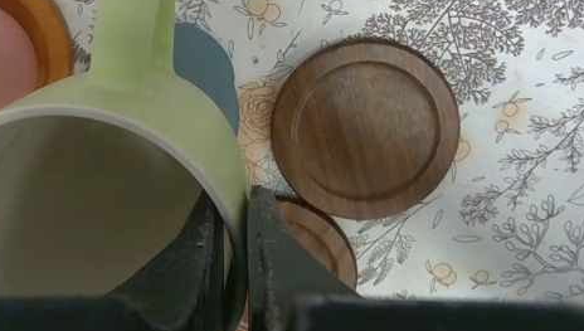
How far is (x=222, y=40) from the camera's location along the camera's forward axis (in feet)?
0.853

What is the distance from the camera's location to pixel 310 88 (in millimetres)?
261

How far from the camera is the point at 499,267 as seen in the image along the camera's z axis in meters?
0.294

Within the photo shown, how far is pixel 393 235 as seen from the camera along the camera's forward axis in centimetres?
29.0

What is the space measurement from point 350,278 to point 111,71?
20.2 centimetres

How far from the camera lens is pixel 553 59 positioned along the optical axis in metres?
0.262

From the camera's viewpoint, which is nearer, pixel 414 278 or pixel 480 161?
pixel 480 161

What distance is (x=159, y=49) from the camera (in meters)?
0.131

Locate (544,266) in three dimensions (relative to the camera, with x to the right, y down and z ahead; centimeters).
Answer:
(12.8, 5.1, 29.4)

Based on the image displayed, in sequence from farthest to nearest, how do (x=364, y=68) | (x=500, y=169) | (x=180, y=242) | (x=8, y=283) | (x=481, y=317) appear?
(x=500, y=169) > (x=364, y=68) > (x=8, y=283) > (x=180, y=242) > (x=481, y=317)

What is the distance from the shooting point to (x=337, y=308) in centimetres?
3.5

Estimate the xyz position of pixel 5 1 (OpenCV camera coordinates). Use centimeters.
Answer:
(-14.0, -8.0, 24.8)

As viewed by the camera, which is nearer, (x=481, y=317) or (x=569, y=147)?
(x=481, y=317)

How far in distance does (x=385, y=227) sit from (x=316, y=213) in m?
0.038

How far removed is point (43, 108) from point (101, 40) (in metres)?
0.021

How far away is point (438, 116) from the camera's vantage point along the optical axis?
26.3 centimetres

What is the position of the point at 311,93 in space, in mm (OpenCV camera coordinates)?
(9, -35, 261)

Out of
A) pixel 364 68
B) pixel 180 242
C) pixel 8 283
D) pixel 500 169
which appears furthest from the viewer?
pixel 500 169

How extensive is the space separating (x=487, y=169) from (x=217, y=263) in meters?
0.215

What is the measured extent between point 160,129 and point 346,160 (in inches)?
6.70

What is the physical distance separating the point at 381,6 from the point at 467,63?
0.049 metres

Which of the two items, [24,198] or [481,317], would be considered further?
[24,198]

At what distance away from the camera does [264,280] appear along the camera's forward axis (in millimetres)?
86
